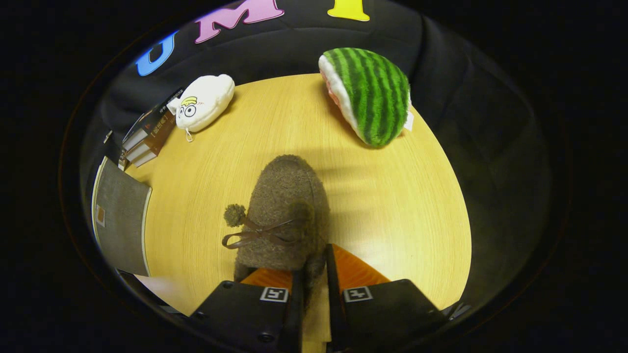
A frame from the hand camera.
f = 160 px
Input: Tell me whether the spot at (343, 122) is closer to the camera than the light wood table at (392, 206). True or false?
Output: false
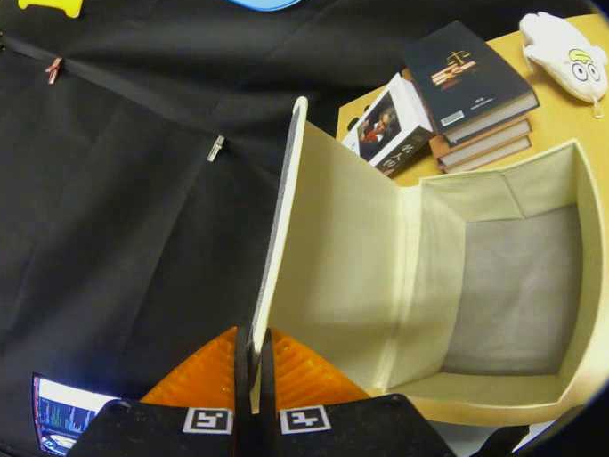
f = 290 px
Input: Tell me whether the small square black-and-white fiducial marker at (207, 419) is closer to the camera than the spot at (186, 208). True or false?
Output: true
